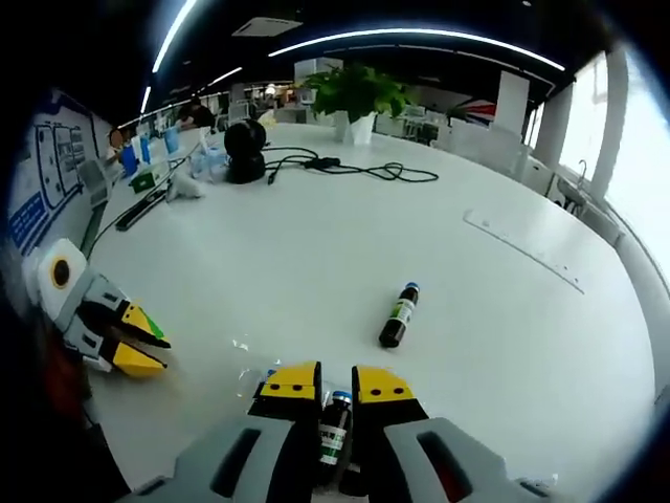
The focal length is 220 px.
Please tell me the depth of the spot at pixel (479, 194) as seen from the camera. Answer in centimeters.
Looks like 47.0 centimetres.
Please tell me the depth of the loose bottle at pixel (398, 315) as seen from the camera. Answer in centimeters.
Looks like 18.2 centimetres.
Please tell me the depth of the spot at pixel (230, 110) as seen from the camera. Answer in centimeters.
Looks like 361.2 centimetres.
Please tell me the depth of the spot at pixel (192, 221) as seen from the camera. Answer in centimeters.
Looks like 31.2 centimetres.
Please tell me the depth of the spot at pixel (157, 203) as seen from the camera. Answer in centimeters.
Looks like 37.2 centimetres.
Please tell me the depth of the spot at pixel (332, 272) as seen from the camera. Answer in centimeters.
Looks like 24.1 centimetres.
